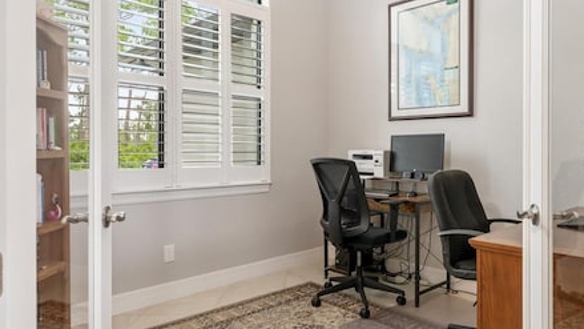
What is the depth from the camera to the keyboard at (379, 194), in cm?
338.7
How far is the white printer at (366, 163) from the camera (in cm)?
354.5
